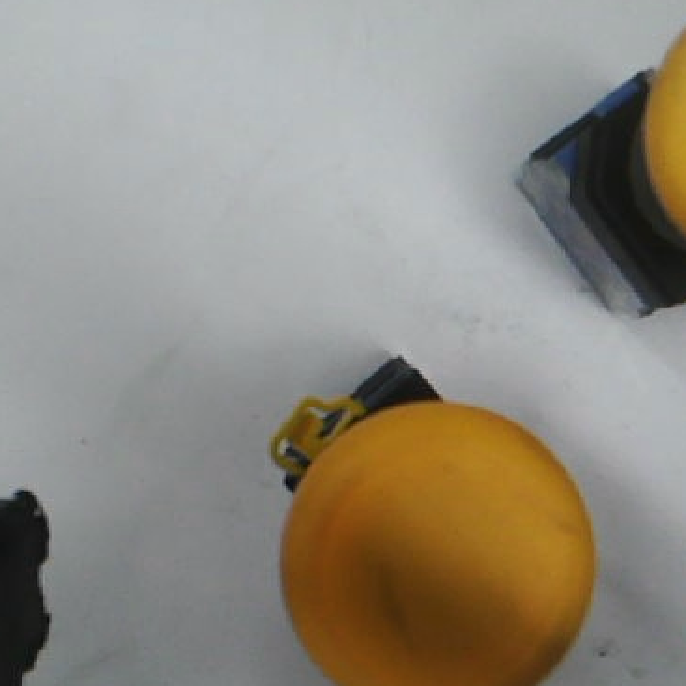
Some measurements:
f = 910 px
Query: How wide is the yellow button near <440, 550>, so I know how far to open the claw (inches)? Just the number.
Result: 1.5
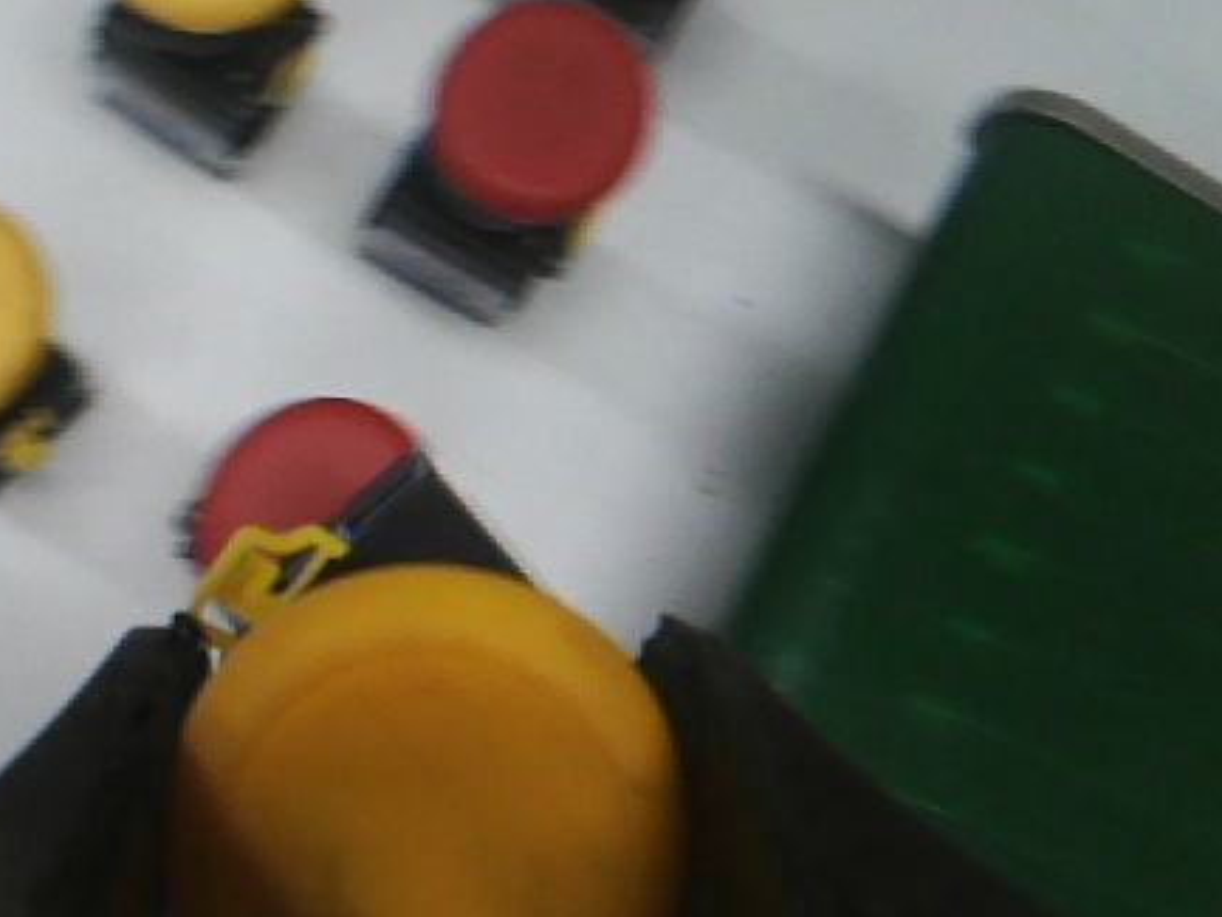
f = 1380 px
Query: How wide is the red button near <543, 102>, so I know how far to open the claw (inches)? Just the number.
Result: 1.3
